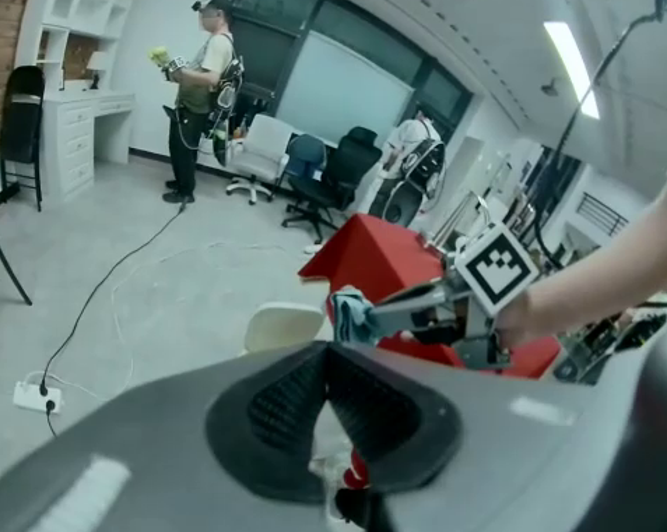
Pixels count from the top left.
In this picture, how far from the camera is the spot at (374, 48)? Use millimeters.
Roughly 1845 mm from the viewpoint.
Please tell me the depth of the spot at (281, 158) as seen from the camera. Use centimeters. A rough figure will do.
The depth is 191 cm.
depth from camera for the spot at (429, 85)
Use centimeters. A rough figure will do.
That's 230 cm.
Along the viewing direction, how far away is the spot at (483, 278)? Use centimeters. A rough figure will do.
The depth is 18 cm.
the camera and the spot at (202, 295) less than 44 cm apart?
no
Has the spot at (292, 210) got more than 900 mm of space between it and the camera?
yes
